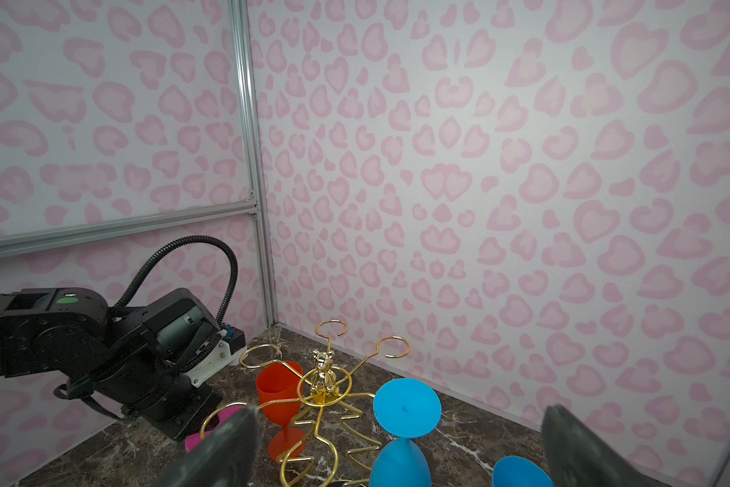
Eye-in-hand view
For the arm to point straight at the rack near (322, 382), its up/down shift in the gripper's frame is 20.5 cm down.
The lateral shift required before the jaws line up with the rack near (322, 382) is 9.1 cm left.
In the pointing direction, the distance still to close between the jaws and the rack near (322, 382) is 19.6 cm.
